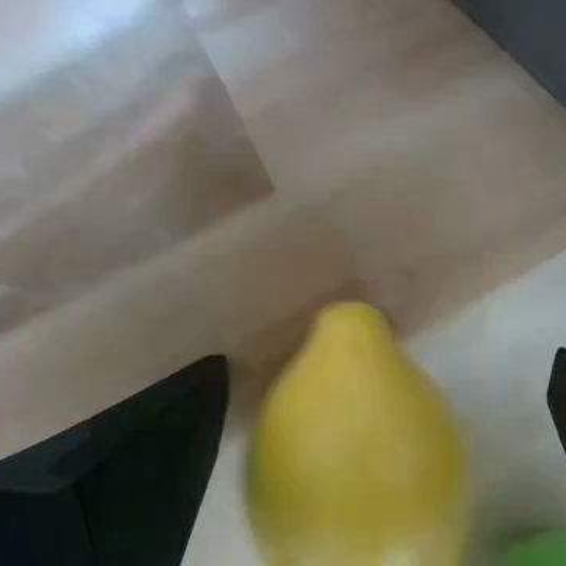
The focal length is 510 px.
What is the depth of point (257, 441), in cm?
10.5
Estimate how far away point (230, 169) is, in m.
0.10
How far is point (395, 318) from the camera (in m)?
0.12
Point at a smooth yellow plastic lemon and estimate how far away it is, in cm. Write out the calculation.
Position in the image: (356, 434)
Endpoints: (255, 433), (458, 433)
Size in pixels = 458 - 255 = 203 px
True size ≈ 4.3 cm
Distance from the camera = focal length × true size / size in pixels = 510 × 4.3 / 203 = 10.8 cm
